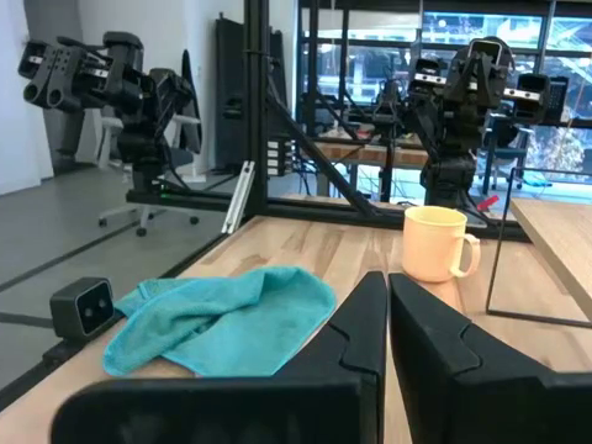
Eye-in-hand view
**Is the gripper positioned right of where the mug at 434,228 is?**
No

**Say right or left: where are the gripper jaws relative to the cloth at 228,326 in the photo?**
Right

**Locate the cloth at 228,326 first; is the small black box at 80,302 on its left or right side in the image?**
Left

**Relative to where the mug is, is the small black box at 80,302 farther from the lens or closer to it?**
Closer

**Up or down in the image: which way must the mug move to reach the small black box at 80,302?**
Down

